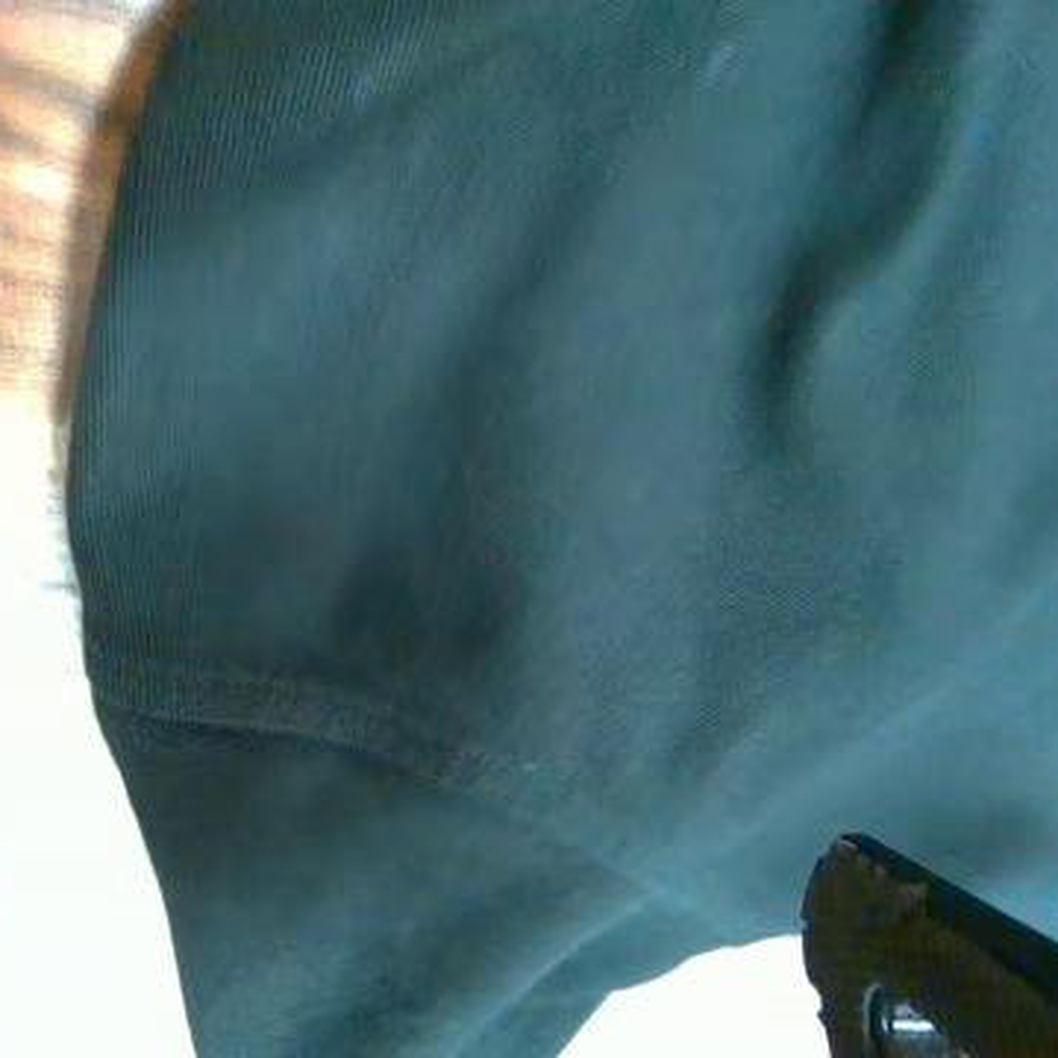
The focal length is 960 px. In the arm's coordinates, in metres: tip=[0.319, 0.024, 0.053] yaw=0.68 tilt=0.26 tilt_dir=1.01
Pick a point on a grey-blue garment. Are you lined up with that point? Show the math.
Grey-blue garment: at (700, 480)
Where the gripper would land: (291, 598)
Error right in the image: about 0.069 m
Error up in the image: about 0.017 m
Image right, in the arm's axes = (cos(yaw), sin(yaw)) = (cos(0.68), sin(0.68)) = (0.778, 0.629)
Image up, in the arm's axes = (-sin(yaw), cos(yaw)) = (-0.629, 0.778)
Move = error right * image right + error up * image up = 0.069 * (0.778, 0.629) + 0.017 * (-0.629, 0.778) = (0.043, 0.057) m
Target = tip + move = (0.319, 0.024) + (0.043, 0.057) = (0.362, 0.081) m
Length of the move = sqrt(0.043^2 + 0.057^2) = 0.071 m
Lined up (within 0.02 m)? 0.071 >= 0.02, so no
